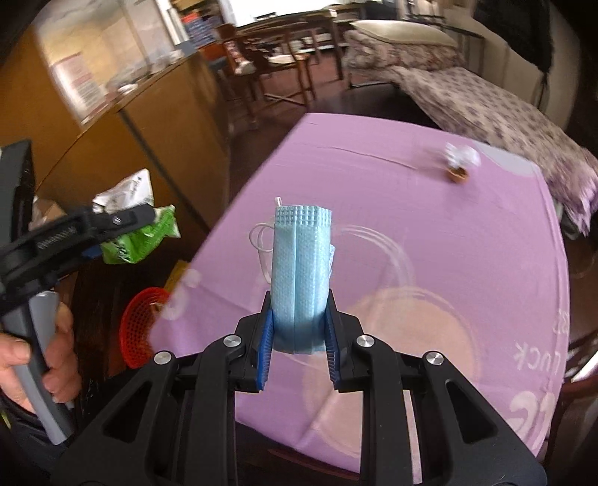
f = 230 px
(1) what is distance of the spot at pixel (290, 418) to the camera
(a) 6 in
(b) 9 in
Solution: a
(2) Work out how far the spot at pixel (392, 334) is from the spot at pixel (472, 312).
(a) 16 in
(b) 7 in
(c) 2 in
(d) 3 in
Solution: d
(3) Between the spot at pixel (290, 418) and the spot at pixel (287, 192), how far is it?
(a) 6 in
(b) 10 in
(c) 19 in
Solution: b
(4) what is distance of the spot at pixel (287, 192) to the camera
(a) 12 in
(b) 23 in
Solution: a
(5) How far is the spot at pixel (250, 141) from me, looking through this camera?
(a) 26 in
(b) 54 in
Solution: b
